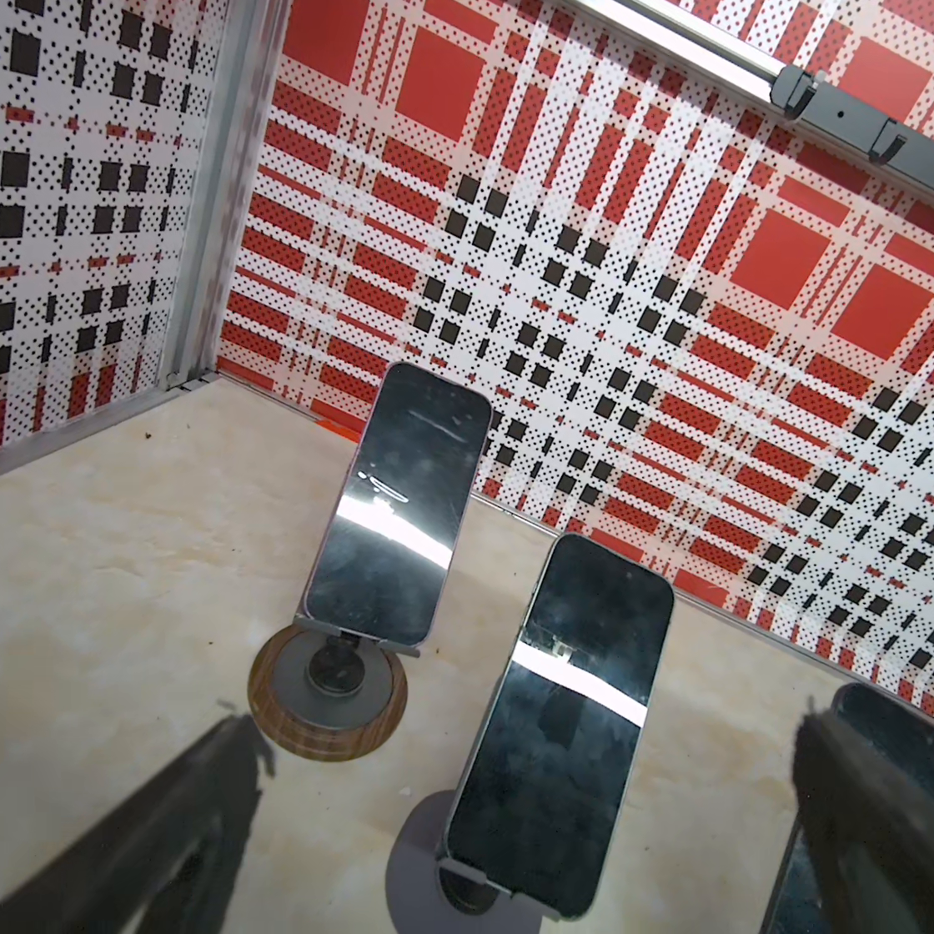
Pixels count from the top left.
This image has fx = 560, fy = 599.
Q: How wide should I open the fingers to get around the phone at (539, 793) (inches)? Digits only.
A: 2.8
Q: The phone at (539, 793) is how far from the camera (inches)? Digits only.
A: 9.9
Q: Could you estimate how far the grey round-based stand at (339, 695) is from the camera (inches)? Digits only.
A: 13.1
